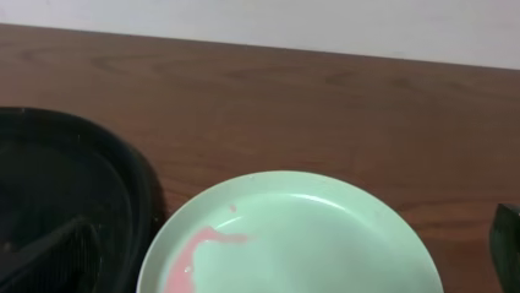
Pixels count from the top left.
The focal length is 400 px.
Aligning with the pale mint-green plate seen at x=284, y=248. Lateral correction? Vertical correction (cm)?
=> About 0.0 cm right and 14.7 cm down.
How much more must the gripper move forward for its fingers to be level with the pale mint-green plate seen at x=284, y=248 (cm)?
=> It's 14.6 cm.
